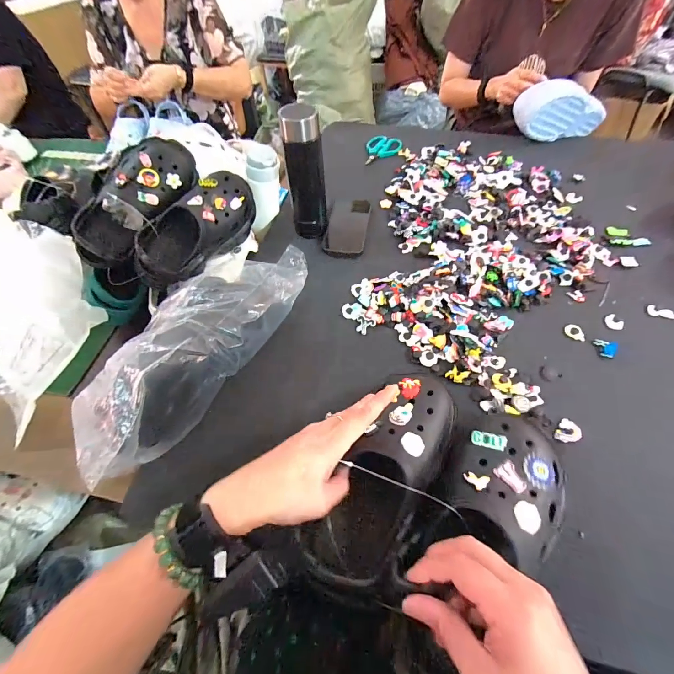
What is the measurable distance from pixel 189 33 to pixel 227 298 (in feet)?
3.455

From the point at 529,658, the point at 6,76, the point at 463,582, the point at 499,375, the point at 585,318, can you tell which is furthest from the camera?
the point at 6,76

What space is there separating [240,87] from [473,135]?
32.04 inches

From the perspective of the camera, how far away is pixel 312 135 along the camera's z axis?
0.499m

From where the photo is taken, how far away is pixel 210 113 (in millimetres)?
1133

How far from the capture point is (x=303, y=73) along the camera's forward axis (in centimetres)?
185.7

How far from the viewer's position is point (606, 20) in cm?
78.3

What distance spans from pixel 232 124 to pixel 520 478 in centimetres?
139.3

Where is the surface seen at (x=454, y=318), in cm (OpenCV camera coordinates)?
(18.0, -2.9, 49.9)

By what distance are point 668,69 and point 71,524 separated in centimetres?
277.0

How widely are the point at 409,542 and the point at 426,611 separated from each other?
54 millimetres

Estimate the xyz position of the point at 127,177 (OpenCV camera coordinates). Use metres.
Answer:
(-0.338, -0.257, 0.526)

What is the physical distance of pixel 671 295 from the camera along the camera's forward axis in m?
0.509

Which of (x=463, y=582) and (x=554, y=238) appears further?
(x=554, y=238)

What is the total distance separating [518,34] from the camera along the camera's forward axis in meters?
0.825

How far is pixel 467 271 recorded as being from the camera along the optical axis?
0.513 m

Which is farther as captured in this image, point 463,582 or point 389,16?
point 389,16

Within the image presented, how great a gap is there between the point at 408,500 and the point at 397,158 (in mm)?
753

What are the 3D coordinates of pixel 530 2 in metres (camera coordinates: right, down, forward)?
(0.458, -0.793, 0.771)

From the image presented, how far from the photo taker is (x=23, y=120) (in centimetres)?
117.3

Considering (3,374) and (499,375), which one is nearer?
(499,375)

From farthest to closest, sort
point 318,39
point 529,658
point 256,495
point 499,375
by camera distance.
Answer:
point 318,39
point 499,375
point 256,495
point 529,658

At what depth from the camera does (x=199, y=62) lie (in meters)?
1.023
